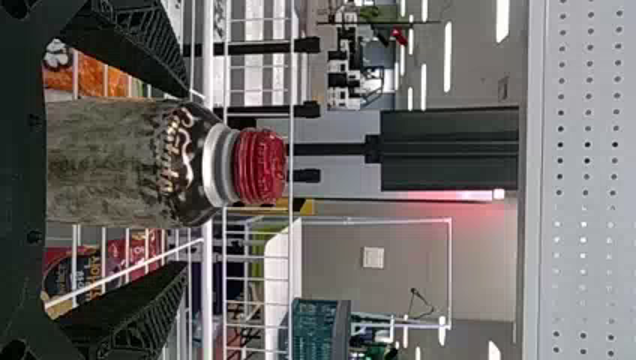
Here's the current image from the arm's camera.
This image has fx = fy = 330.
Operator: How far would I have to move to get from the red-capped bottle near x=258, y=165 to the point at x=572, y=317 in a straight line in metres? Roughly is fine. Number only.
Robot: 0.36
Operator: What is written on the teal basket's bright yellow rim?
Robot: The basket's rim is grey, not yellow.
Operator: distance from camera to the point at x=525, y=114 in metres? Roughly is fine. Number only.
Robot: 0.33
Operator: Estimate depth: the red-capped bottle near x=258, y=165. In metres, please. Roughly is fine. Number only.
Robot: 0.15
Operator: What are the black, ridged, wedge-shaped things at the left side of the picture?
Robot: The gripper's fingers
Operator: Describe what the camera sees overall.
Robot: The view is turned on its side and shows a dark bottle between the black fingers of a gripper, with white wire racks and packaged goods around it. Behind that is an indoor space with bright ceiling lights, a pale wall and various equipment. A light-coloured panel with rows of small holes runs along the right side.
